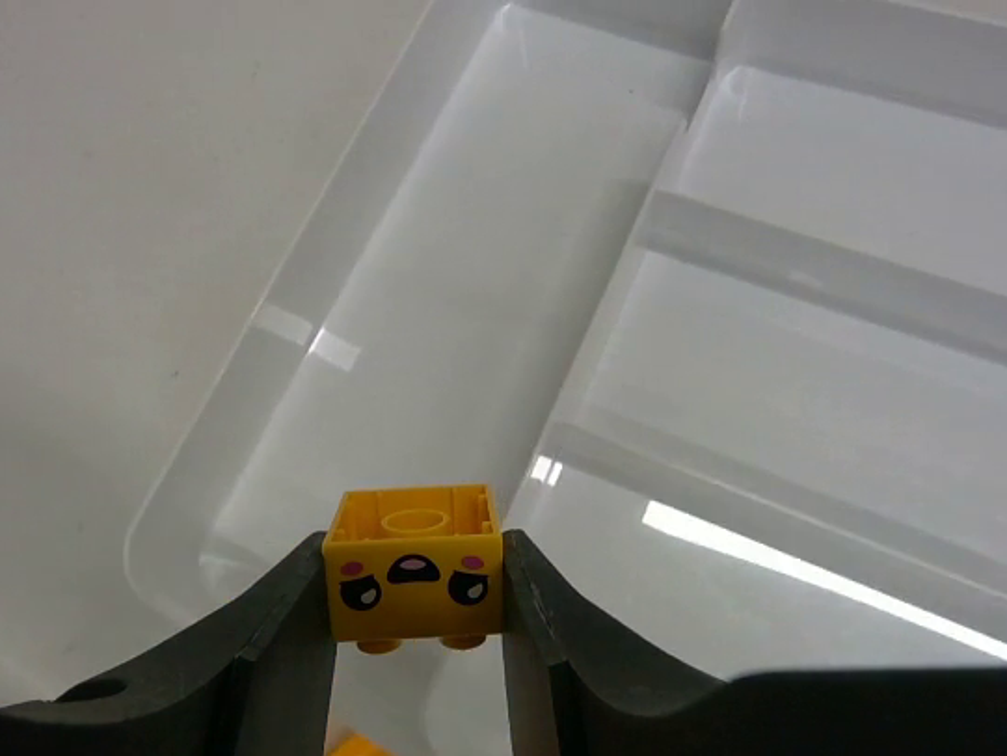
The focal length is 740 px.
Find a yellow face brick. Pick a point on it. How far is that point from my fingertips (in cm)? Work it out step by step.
Where the fingertips would meet: at (420, 547), depth ≈ 14.9 cm
Yellow face brick: at (412, 557), depth ≈ 12.6 cm
Forward = object depth - fingertip depth = 12.6 - 14.9 = -2.3 cm
Right of the fingertips ≈ -0.1 cm
Down from the fingertips ≈ -0.1 cm
Straight-line distance = sqrt(forward^2 + right^2 + down^2) = sqrt((-2.3)^2 + (-0.1)^2 + (-0.1)^2) = 2.3 cm
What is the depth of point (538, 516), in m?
0.24
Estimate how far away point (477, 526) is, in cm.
14.0
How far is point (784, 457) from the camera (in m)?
0.23
